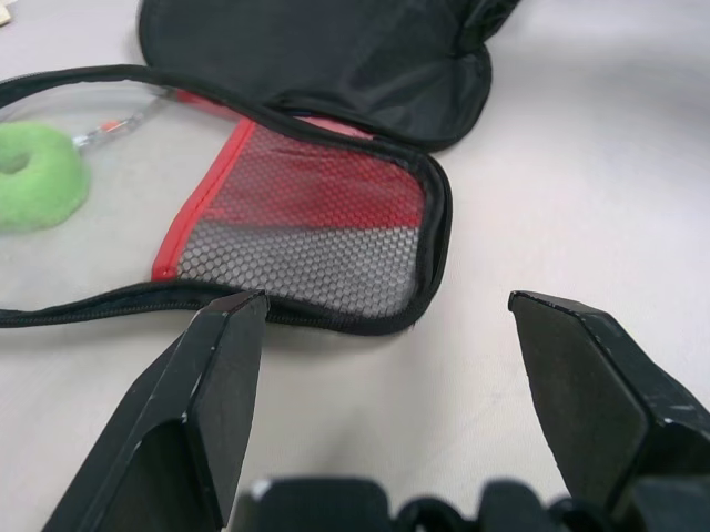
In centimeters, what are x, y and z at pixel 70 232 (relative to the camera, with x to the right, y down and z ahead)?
(-13.7, -1.7, 21.1)

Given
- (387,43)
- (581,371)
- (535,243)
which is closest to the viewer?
(581,371)

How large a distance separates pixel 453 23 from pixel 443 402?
0.239 metres

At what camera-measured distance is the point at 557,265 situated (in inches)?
7.55

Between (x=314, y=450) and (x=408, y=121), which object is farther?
(x=408, y=121)

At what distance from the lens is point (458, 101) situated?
0.835 ft

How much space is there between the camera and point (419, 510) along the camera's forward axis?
0.060 m

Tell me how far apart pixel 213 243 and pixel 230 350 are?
12.9cm

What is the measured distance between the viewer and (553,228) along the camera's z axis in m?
0.205

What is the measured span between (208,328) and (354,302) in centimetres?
10.5

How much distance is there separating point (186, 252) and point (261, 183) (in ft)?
0.179

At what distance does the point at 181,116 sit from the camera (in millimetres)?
261

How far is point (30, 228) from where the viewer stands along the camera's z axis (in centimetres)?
21.3

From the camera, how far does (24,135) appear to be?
0.738 feet

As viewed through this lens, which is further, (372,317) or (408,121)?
(408,121)

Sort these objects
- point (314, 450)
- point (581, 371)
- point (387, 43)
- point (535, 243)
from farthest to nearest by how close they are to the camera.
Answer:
point (387, 43), point (535, 243), point (314, 450), point (581, 371)

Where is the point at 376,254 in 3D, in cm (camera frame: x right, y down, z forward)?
(1.0, -0.6, 19.3)

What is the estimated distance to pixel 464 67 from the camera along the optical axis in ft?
0.906

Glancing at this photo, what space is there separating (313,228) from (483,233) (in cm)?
7.9

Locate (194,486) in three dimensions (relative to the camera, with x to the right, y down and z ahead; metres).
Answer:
(-0.023, 0.032, 0.063)

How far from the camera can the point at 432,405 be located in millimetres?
157

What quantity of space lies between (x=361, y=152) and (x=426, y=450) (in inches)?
5.88

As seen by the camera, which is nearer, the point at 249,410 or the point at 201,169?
the point at 249,410
